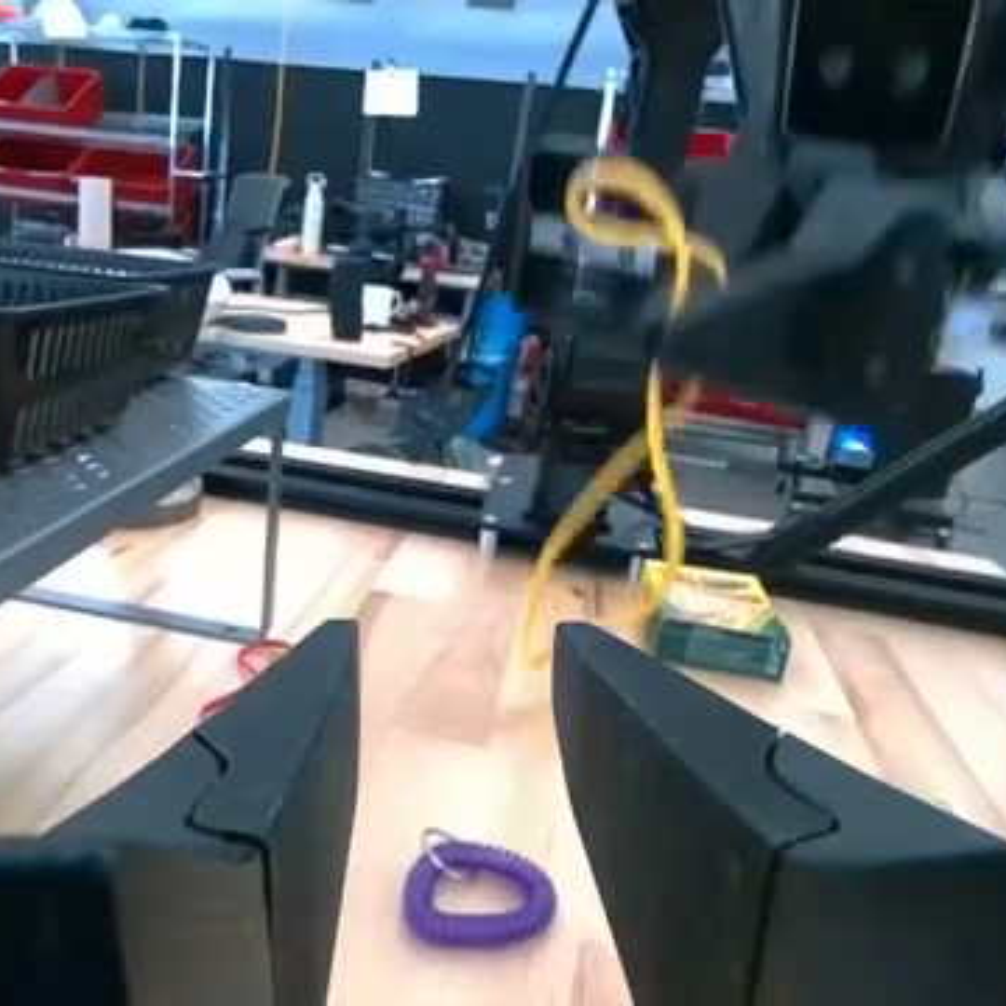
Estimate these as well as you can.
More than 2 centimeters wide: is that true of the purple coil? (Y/N)
Y.
What's the depth to the purple coil?
Approximately 30.0 centimeters.
